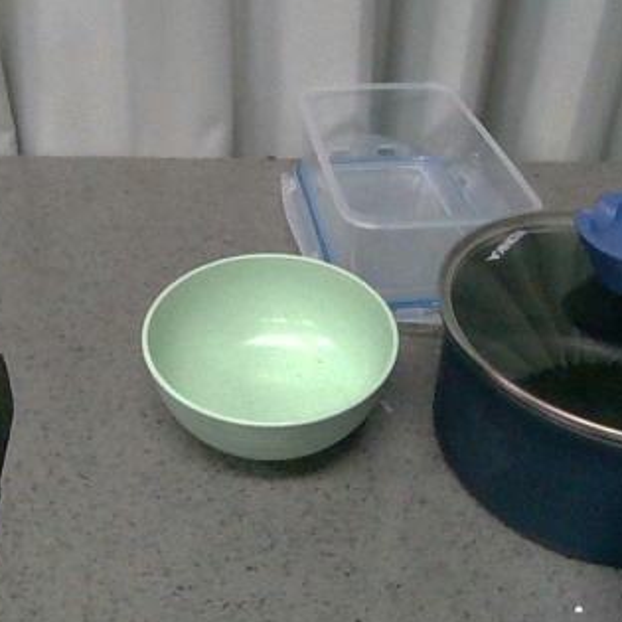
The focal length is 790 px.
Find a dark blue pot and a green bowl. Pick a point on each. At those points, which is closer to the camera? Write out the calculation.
Dark blue pot: at (553, 457), depth: about 33.9 cm
Green bowl: at (267, 354), depth: about 47.1 cm
Compare the depths: 33.9 < 47.1
Closer to the camera: dark blue pot
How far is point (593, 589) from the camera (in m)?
0.354
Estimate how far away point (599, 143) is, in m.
0.723
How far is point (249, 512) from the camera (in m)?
0.389
